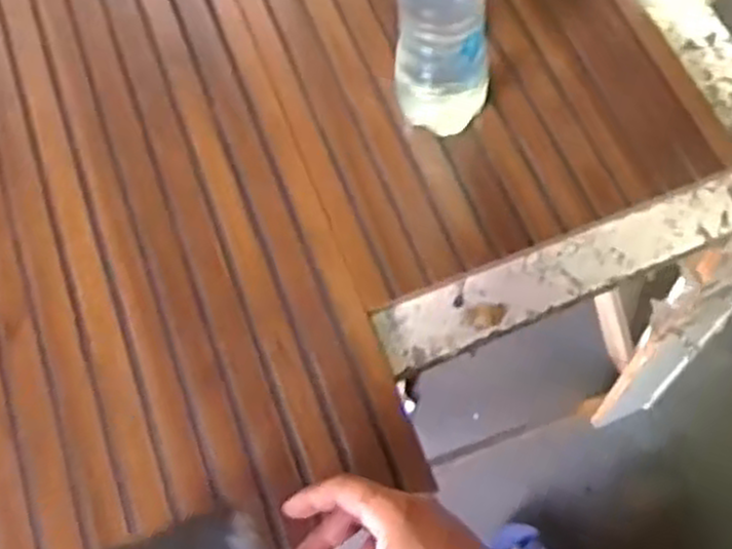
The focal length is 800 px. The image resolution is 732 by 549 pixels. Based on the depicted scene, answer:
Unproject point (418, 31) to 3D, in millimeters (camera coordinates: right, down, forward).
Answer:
(43, -193, 625)

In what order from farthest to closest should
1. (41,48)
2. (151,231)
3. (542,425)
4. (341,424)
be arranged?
1. (542,425)
2. (41,48)
3. (151,231)
4. (341,424)

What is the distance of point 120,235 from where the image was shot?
705 mm

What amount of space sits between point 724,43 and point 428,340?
0.43 m

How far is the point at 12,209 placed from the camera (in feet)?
2.33

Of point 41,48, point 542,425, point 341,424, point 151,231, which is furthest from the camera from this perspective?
point 542,425

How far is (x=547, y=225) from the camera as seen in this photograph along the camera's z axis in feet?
2.26

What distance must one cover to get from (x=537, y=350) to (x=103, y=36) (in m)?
0.89

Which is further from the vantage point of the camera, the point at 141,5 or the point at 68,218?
the point at 141,5

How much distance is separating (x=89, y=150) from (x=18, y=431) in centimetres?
25.5

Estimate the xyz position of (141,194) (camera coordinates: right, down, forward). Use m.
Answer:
(-0.195, -0.071, 0.721)

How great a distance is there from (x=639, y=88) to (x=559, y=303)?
0.22 m

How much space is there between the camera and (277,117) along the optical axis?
74.4cm

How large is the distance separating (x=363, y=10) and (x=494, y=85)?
0.16m

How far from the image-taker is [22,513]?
2.076 feet

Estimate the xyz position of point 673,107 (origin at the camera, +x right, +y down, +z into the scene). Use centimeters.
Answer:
(28.5, -15.4, 70.7)

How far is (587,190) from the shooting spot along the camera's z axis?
0.69 m

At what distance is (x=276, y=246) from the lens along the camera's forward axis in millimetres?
697

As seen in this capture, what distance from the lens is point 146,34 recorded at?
31.22 inches

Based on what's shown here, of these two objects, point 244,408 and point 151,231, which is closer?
point 244,408

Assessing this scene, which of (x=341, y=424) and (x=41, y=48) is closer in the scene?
(x=341, y=424)

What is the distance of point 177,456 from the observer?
637 mm

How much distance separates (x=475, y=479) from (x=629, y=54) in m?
0.85
